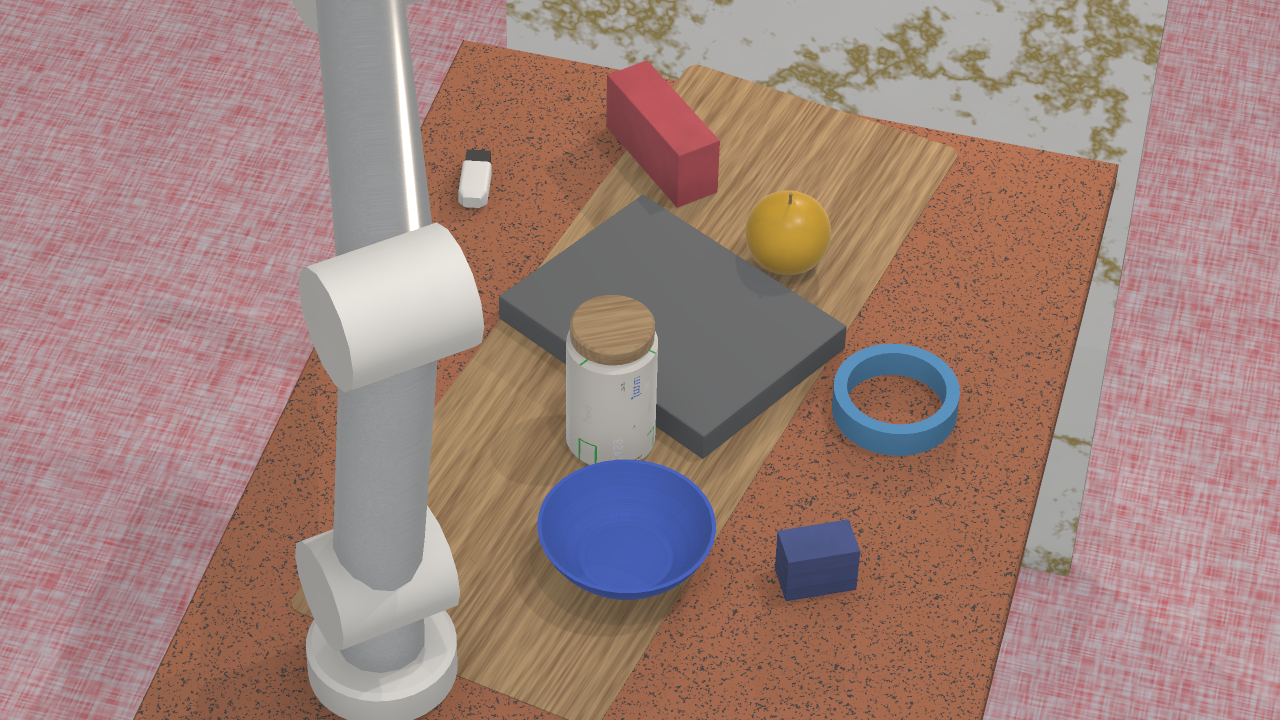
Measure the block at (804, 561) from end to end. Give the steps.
Real size ≈ 6.1 cm
Endpoints: (775, 566), (859, 553)
Size in the image = √((859 - 775)² + (566 - 553)²) = 85 px
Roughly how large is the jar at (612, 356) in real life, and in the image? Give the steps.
Real size ≈ 12.6 cm
Endpoints: (612, 295), (612, 459)
Size in the image = 459 - 295 = 164 px
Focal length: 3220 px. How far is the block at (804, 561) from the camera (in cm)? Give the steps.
Depth = focal length · real size / size in the image = 3220 · 6.1 / 85 = 231.1 cm
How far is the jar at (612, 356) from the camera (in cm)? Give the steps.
Depth = focal length · real size / size in the image = 3220 · 12.6 / 164 = 247.4 cm
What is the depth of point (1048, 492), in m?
3.20
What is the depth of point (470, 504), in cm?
239.1
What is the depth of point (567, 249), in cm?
254.9
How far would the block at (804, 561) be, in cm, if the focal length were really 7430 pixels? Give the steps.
Depth = focal length · real size / size in the image = 7430 · 6.1 / 85 = 533.2 cm
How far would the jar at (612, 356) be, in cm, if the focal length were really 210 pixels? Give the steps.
Depth = focal length · real size / size in the image = 210 · 12.6 / 164 = 16.1 cm
